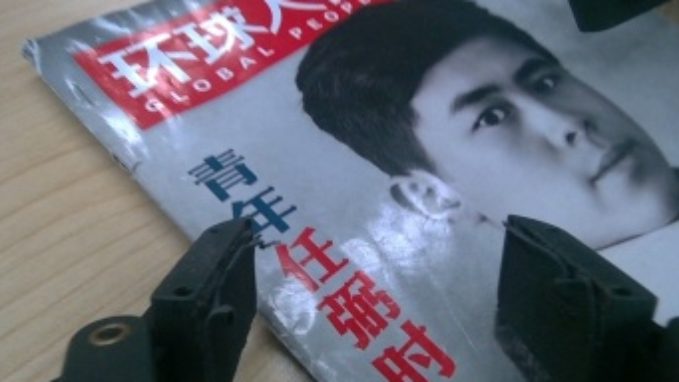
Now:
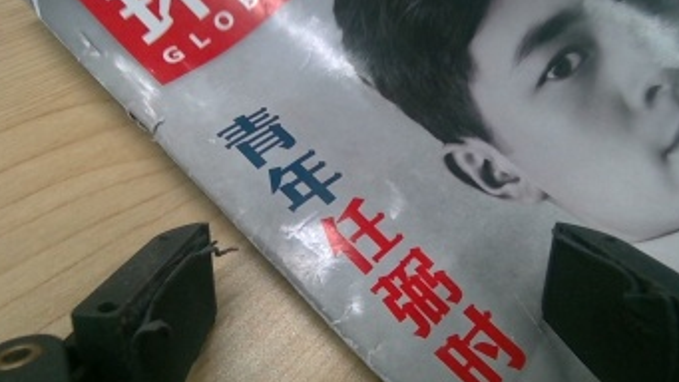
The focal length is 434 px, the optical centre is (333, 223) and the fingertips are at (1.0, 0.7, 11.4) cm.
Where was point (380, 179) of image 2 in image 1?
[331, 211]
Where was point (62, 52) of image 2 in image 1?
[59, 105]
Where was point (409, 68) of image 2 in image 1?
[360, 117]
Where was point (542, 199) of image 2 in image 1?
[480, 222]
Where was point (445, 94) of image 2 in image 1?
[392, 136]
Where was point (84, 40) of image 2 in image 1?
[77, 93]
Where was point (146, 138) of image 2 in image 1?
[127, 177]
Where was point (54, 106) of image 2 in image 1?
[55, 152]
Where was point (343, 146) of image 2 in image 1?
[299, 183]
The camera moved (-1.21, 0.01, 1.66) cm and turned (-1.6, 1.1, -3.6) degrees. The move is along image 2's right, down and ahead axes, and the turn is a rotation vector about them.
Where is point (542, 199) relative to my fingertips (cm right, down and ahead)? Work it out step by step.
In image 1: (480, 222)
Lens distortion: small
With the camera's turn undone = (480, 222) rotated by (1.6, -1.1, 3.6) degrees = (471, 219)
Shift in x = 471 - 542 = -71 px
Pixels from centre = 471 - 333 = 138 px
Depth = (focal length * move right - pixels from centre * move ahead) / shift = (434 * (-1.21) - 138 * 1.66) / (-71) = (-525.14 - 229.08) / (-71) = -754.22 / (-71) = 10.6 cm
Right of the camera = (x - centre x) * depth / focal length = (542 - 333) * 10.6 / 434 = 5.1 cm
Down from the camera = (y - centre y) * depth / focal length = (199 - 223) * 10.6 / 434 = -0.6 cm
Offset = (right, down, depth) - fingertips = (5.1, -0.6, 10.6) - (1.0, 0.7, 11.4) = (4.1, -1.3, -0.8) cm
Between the fingers? maybe
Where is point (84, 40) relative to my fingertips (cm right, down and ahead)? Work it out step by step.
In image 1: (77, 93)
Lens distortion: small
With the camera's turn undone = (77, 93) rotated by (1.6, -1.1, 3.6) degrees = (72, 62)
Shift in y = 62 - 40 = 22 px
Pixels from centre = 62 - 223 = -161 px
Depth = (focal length * move down - pixels from centre * move ahead) / shift = (434 * 0.01 - (-161) * 1.66) / 22 = (4.34 - (-267.26)) / 22 = 271.6 / 22 = 12.3 cm
Right of the camera = (x - centre x) * depth / focal length = (84 - 333) * 12.3 / 434 = -7.1 cm
Down from the camera = (y - centre y) * depth / focal length = (40 - 223) * 12.3 / 434 = -5.2 cm
Offset = (right, down, depth) - fingertips = (-7.1, -5.2, 12.3) - (1.0, 0.7, 11.4) = (-8.1, -5.9, 0.9) cm
Between the fingers? no
